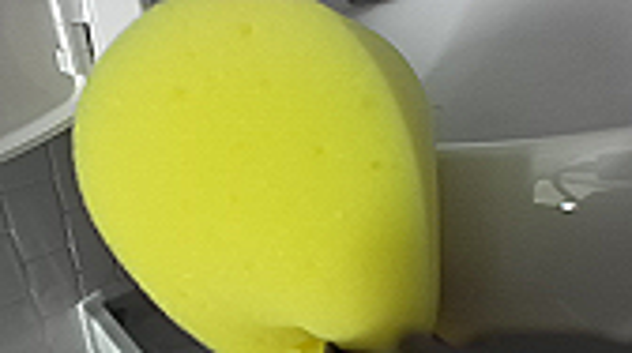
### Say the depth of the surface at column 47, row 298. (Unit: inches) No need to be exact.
The camera is 25 inches from the surface at column 47, row 298.

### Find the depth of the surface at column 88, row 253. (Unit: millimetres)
The surface at column 88, row 253 sits about 651 millimetres away.

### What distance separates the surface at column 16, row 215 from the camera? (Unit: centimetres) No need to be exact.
The surface at column 16, row 215 sits about 52 centimetres away.

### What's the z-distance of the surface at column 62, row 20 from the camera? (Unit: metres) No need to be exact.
The surface at column 62, row 20 sits about 0.25 metres away.

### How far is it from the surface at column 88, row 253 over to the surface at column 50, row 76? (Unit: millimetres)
About 508 millimetres, straight-line.

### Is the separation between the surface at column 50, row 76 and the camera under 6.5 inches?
no

